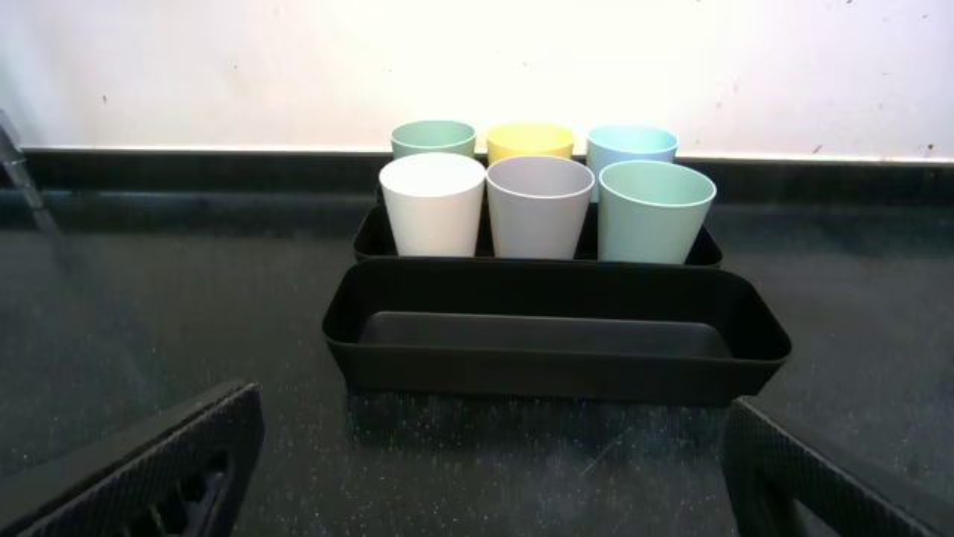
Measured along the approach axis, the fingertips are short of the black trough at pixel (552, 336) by 20.7 centimetres.
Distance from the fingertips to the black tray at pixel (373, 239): 30.8 centimetres.
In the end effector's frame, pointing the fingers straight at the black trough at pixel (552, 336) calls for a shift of 4.5 centimetres to the right and 11.3 centimetres down.
